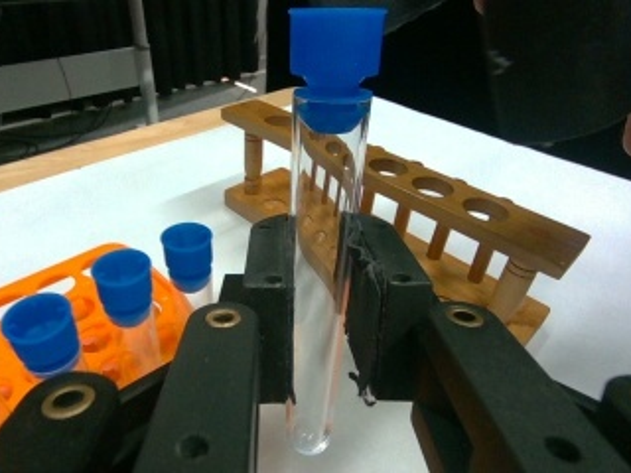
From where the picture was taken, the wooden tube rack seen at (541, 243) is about 19.7cm away.
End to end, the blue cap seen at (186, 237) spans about 2.2cm.
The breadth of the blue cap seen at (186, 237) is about 1.4cm.
